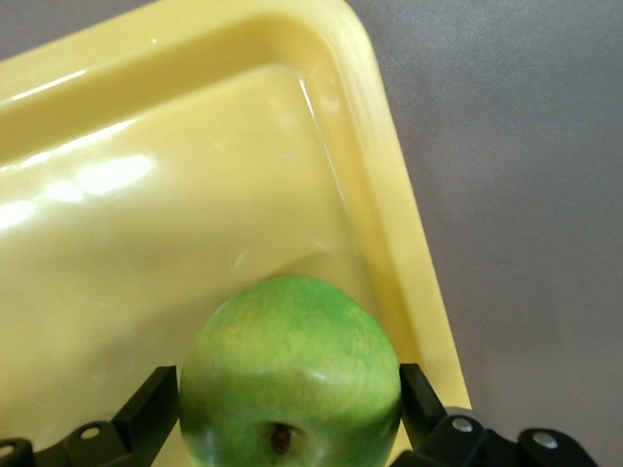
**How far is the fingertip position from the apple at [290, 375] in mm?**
54 mm

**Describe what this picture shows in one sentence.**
A green apple sits between two black gripper fingers over a shiny yellow tray on a grey surface.

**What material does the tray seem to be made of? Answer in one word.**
Plastic

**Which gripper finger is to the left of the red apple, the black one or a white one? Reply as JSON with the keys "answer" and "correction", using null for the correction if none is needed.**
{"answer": "the black one", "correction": "The apple is green, not red."}

